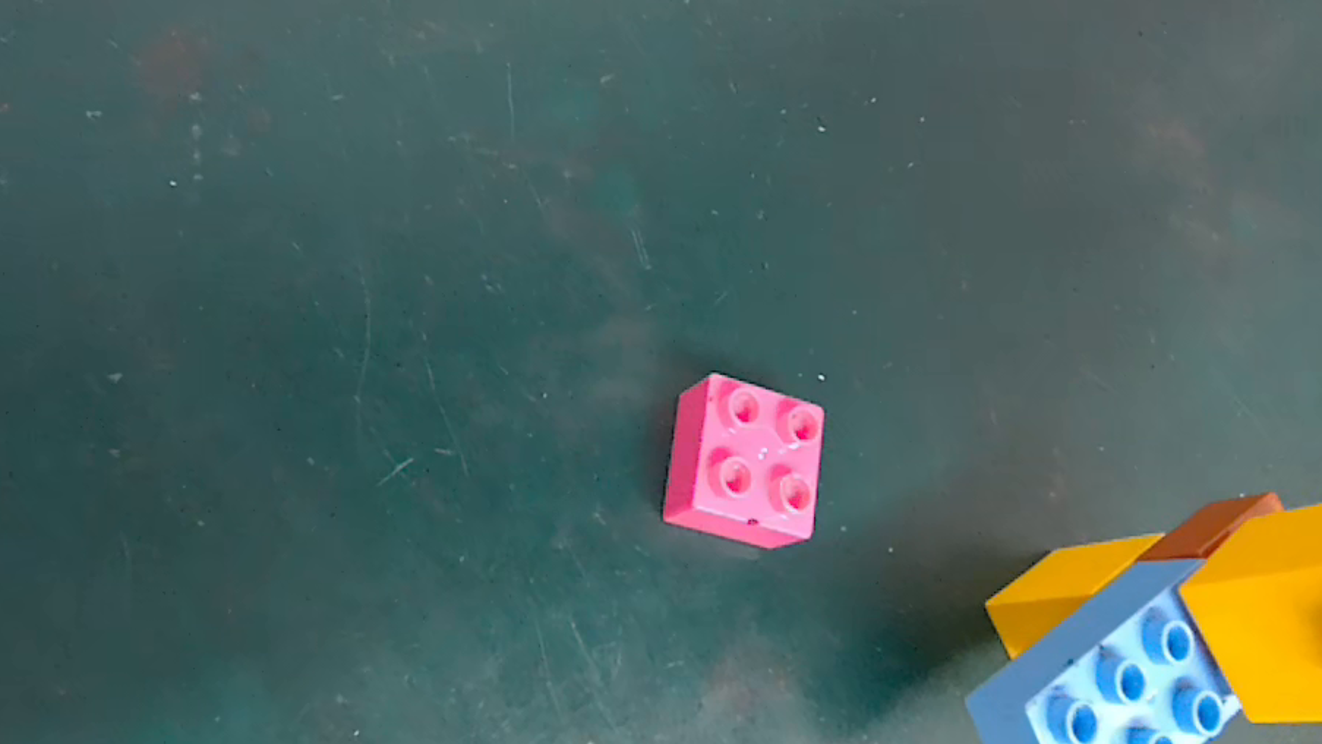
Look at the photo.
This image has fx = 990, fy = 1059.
For my lab report, what is the width of the pink square studded plastic brick at (x=738, y=481)?
[A] 6.0cm [B] 3.4cm [C] 1.1cm [D] 2.0cm
[B]
Quick one: depth of the blue brick at (x=1089, y=712)?
[A] 20.0cm [B] 43.4cm [C] 94.0cm [D] 204.0cm
[A]
Estimate, in the real 3D scene, the distance from the blue brick at (x=1089, y=712) to the yellow brick at (x=1305, y=571).
[A] 2.8cm [B] 4.8cm [C] 1.7cm
[B]
